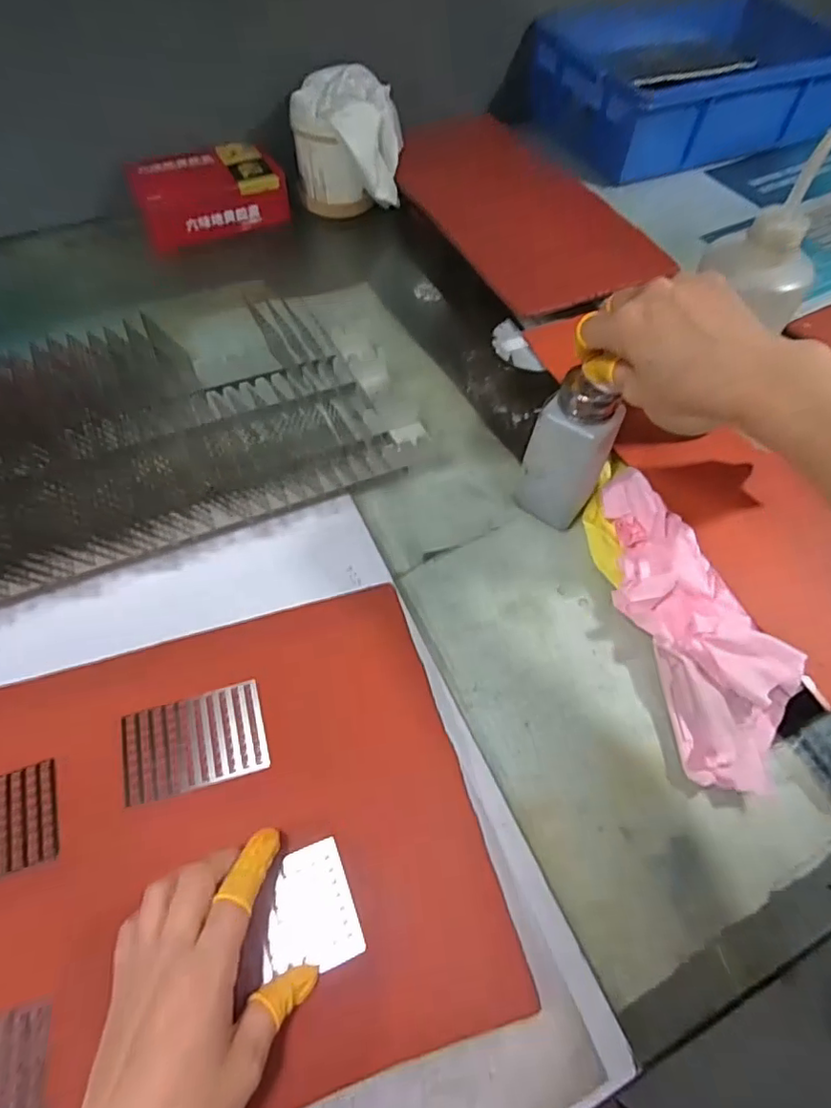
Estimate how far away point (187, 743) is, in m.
0.35
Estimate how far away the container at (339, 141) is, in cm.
66.6
